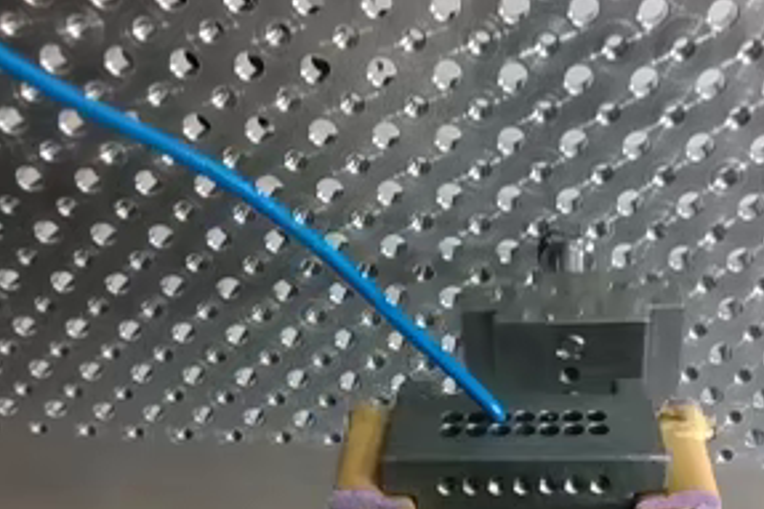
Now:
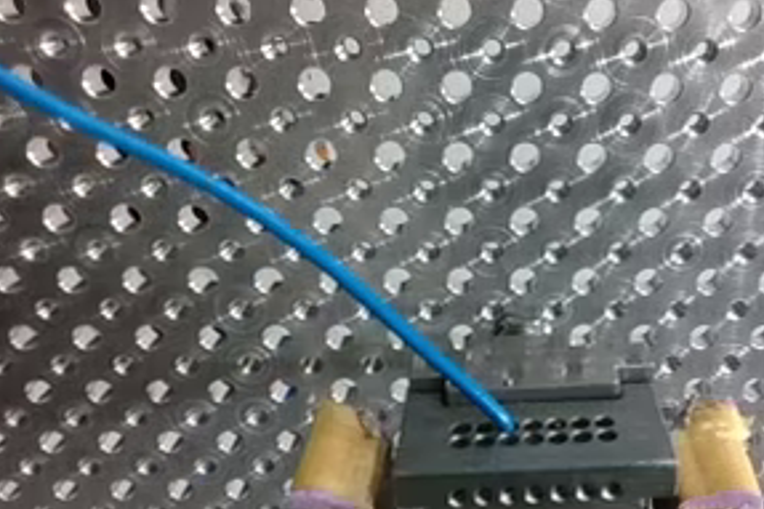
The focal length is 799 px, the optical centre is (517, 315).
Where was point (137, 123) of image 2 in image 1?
[207, 36]
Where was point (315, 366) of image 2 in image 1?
[370, 271]
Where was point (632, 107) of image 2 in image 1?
[687, 32]
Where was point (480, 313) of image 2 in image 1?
[527, 229]
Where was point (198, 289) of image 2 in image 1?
[264, 195]
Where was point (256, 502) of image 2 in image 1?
[315, 391]
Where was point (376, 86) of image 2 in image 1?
[437, 5]
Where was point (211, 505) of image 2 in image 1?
[273, 391]
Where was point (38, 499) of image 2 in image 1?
[118, 380]
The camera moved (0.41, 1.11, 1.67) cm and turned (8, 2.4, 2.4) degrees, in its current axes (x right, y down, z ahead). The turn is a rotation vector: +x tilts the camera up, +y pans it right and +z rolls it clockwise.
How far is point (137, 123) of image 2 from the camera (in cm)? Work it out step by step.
Same point in image 1: (207, 36)
Lens distortion: small
Without the rotation = (207, 36) rotated by (-8, -2.4, -2.4) degrees = (171, 166)
Parallax in y = 166 - 123 = 43 px
Pixels from centre = 166 - 315 = -149 px
Depth = (focal length * move down - pixels from centre * move ahead) / parallax = (799 * 1.11 - (-149) * 1.67) / 43 = (886.89 - (-248.83)) / 43 = 1135.72 / 43 = 26.4 cm
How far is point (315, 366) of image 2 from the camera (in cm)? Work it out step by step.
Same point in image 1: (370, 271)
Lens distortion: small
Without the rotation = (370, 271) rotated by (-8, -2.4, -2.4) degrees = (335, 390)
Parallax in y = 390 - 366 = 24 px
Pixels from centre = 390 - 315 = 75 px
Depth = (focal length * move down - pixels from centre * move ahead) / parallax = (799 * 1.11 - 75 * 1.67) / 24 = (886.89 - 125.25) / 24 = 761.64 / 24 = 31.7 cm
